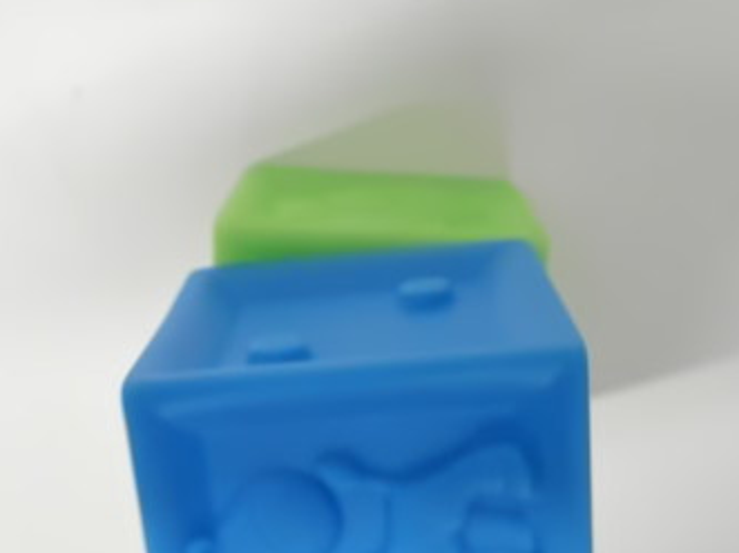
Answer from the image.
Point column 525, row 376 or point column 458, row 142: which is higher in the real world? Point column 525, row 376.
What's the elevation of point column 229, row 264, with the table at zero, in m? About 0.054m.
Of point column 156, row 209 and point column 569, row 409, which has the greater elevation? Point column 569, row 409.
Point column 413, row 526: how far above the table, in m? About 0.102m.
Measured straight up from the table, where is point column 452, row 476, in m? About 0.102m.
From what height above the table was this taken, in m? About 0.226m.
